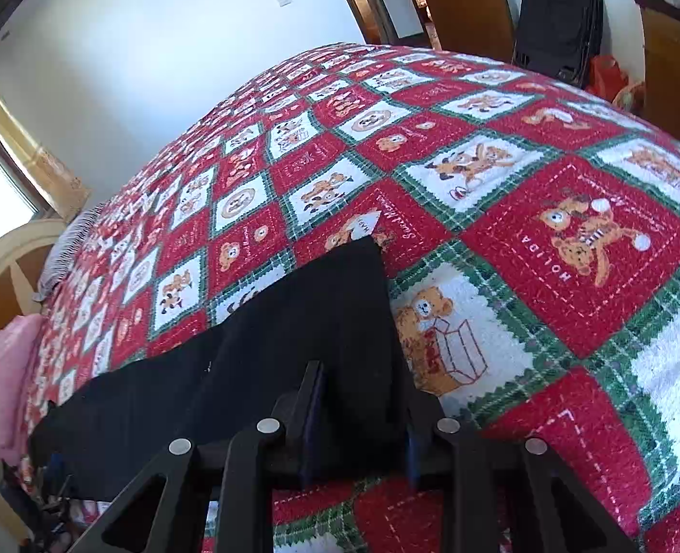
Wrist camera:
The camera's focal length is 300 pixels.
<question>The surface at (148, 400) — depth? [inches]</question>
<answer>The distance from the camera to the surface at (148, 400) is 7.5 inches.</answer>
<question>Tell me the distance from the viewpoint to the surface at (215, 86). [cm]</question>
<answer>From the viewpoint of this photo, the surface at (215, 86) is 178.1 centimetres away.</answer>
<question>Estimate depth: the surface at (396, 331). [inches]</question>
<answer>Relative to the camera, the surface at (396, 331) sits at a depth of 4.8 inches.</answer>
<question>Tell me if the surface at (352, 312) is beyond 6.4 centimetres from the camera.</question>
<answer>Yes</answer>
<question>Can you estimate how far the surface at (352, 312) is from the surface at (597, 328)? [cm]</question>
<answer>Taking depth into account, the surface at (597, 328) and the surface at (352, 312) are 10.8 centimetres apart.</answer>
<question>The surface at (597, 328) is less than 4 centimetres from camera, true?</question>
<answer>No</answer>
